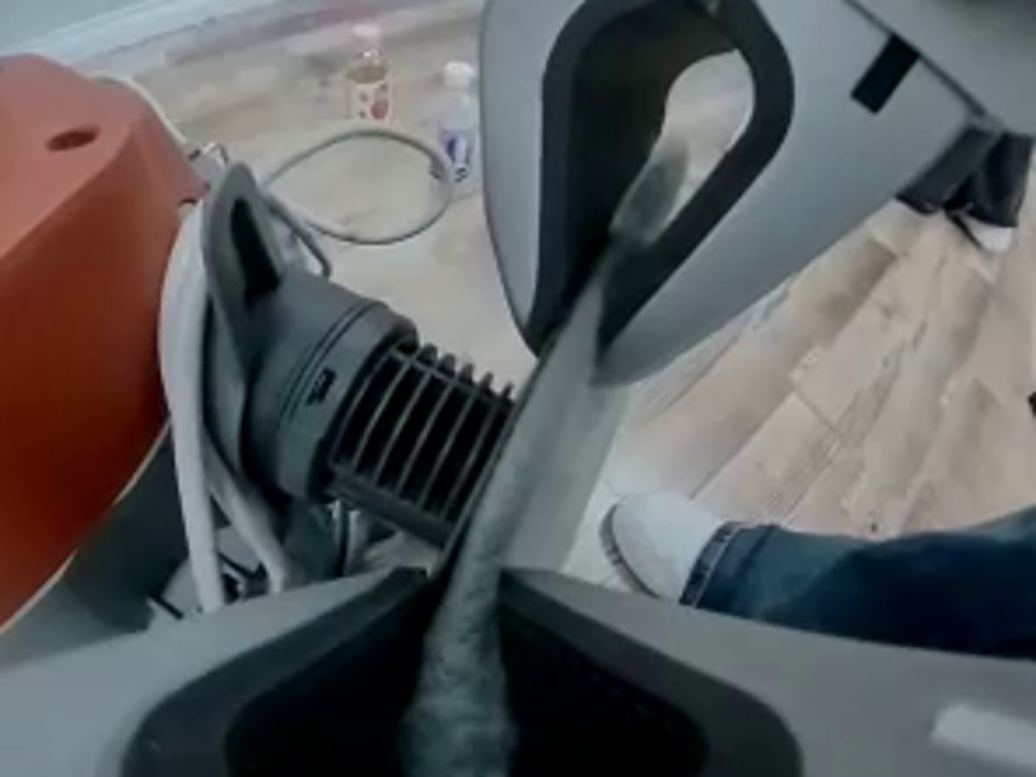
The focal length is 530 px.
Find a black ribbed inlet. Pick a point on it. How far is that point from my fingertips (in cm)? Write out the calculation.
Where the fingertips would meet: pixel (478, 559), depth ≈ 11.0 cm
Black ribbed inlet: pixel (425, 421), depth ≈ 12.9 cm
Forward = object depth - fingertip depth = 12.9 - 11.0 = 1.9 cm
Right of the fingertips ≈ -1.2 cm
Down from the fingertips ≈ -2.7 cm
Straight-line distance = sqrt(forward^2 + right^2 + down^2) = sqrt(1.9^2 + (-1.2)^2 + (-2.7)^2) = 3.5 cm
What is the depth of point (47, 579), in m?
0.102
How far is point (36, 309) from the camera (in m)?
0.093
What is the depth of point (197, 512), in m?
0.120
